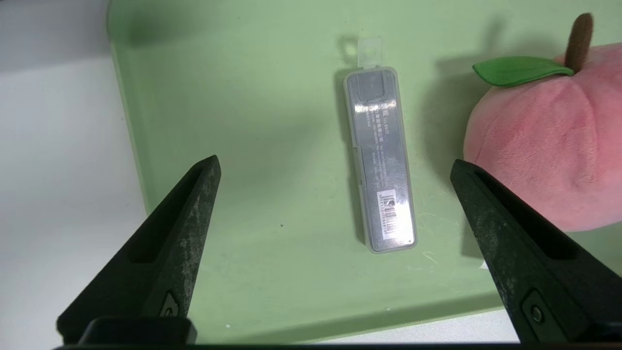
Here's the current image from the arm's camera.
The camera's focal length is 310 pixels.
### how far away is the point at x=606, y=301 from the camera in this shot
0.064 m

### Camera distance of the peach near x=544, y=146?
0.157 m

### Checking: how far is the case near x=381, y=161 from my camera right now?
0.212 m

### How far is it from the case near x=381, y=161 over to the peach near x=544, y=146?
0.090 m

